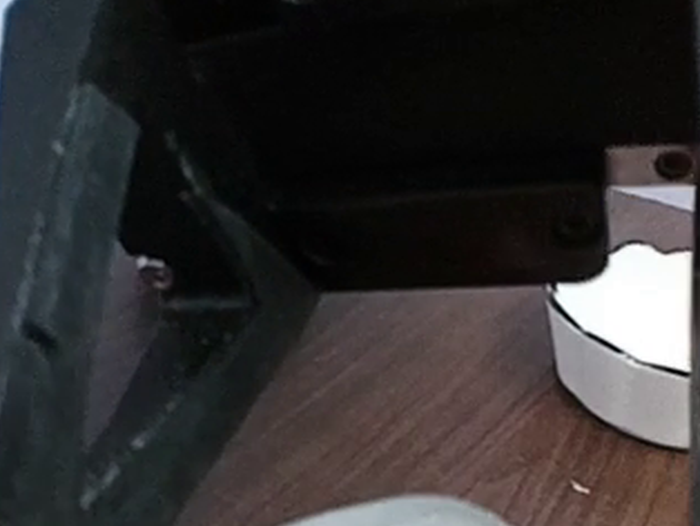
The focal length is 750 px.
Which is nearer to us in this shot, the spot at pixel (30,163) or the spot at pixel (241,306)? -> spot at pixel (30,163)
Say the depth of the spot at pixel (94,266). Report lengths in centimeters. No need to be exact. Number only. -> 8
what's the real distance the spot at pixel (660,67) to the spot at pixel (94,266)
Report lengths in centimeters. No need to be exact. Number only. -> 7
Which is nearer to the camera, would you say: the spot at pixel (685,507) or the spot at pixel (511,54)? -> spot at pixel (511,54)
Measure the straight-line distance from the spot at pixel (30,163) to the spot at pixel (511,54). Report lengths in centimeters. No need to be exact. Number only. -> 6
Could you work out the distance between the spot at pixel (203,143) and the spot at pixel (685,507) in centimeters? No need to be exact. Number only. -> 25
